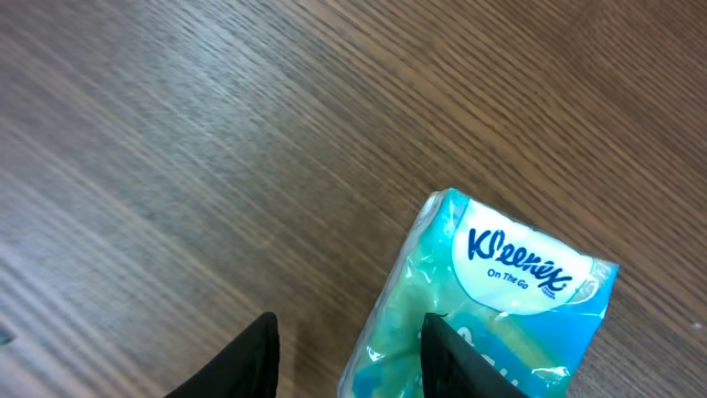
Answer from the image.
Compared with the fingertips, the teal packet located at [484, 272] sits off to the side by 3.4cm right.
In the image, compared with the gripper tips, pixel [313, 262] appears higher.
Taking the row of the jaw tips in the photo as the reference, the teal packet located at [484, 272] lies above it.
